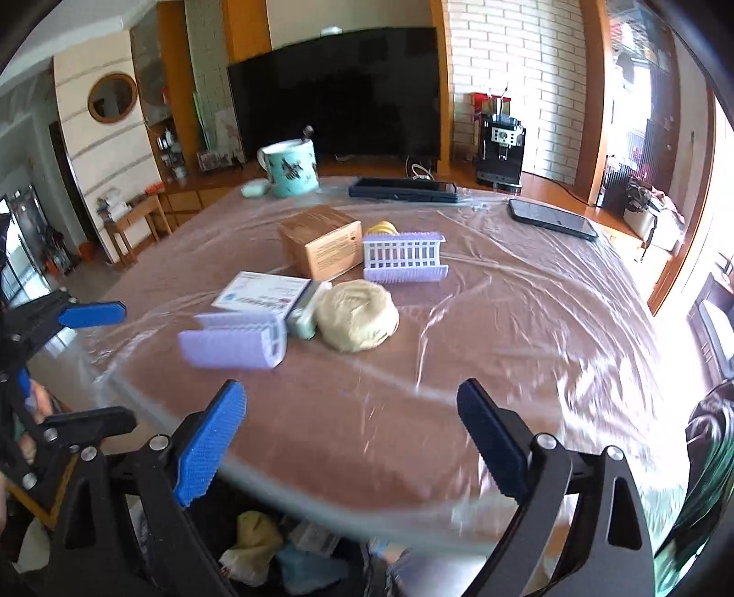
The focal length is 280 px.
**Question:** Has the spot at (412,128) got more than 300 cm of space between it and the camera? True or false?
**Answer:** False.

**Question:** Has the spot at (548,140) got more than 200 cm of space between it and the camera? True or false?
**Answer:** False.

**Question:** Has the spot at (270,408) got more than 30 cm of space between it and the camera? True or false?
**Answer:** False.

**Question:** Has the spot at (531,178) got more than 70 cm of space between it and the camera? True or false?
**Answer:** True.

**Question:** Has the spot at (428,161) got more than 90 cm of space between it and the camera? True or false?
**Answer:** True.

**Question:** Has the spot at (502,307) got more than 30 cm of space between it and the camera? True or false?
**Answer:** False.

